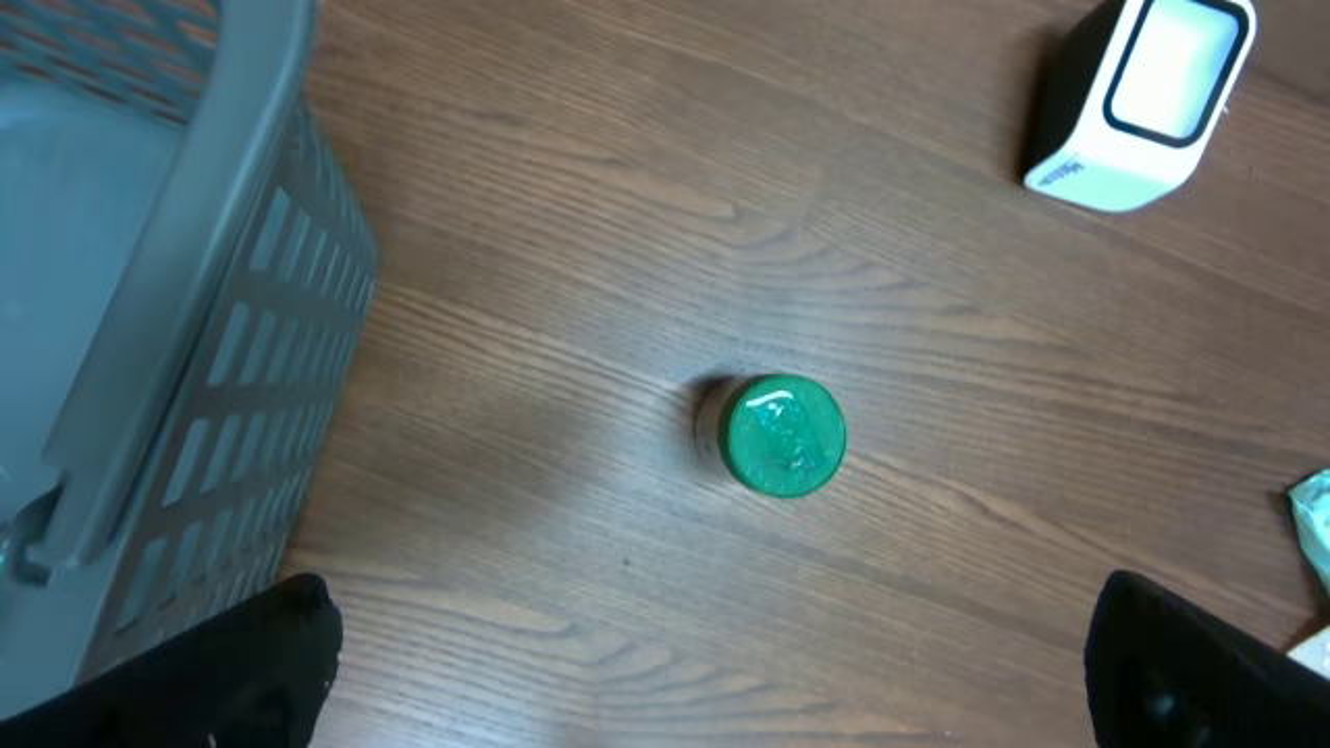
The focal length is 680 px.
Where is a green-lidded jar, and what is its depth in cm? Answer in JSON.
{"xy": [769, 416], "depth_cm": 35.0}
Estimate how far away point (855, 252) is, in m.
0.453
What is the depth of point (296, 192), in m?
0.211
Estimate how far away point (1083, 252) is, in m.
0.481
